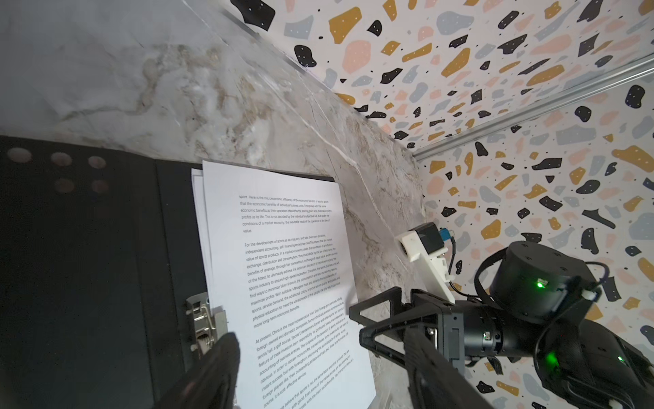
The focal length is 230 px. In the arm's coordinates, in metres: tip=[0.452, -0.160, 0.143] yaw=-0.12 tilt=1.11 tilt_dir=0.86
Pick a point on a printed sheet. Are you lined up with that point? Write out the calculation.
Printed sheet: pixel (283, 248)
Going straight down, the gripper lands at: (194, 331)
Error right in the picture ≈ 0.082 m
Error up in the picture ≈ 0.073 m
Picture right, in the arm's axes = (cos(yaw), sin(yaw)) = (cos(-0.12), sin(-0.12)) = (0.993, -0.120)
Picture up, in the arm's axes = (-sin(yaw), cos(yaw)) = (0.120, 0.993)
Move = error right × picture right + error up × picture up = 0.082 × (0.993, -0.120) + 0.073 × (0.120, 0.993) = (0.090, 0.063) m
Target = tip + move = (0.452, -0.160) + (0.090, 0.063) = (0.542, -0.097) m
Distance to move = √(0.090² + 0.063²) = 0.110 m
Lined up (within 0.02 m)? 0.110 ≥ 0.02, so no
